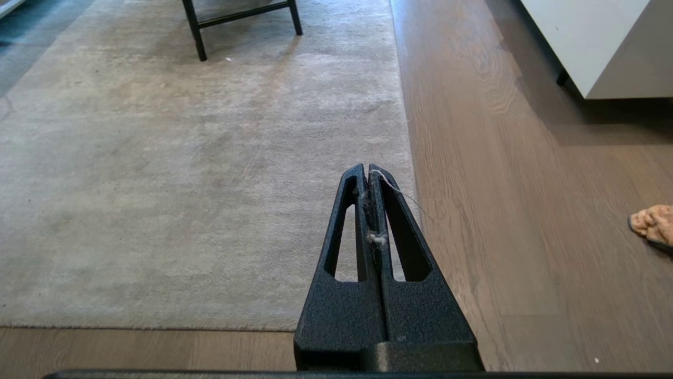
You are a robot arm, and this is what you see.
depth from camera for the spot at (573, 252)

77 cm

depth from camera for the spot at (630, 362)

62 cm

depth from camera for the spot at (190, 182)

95 cm

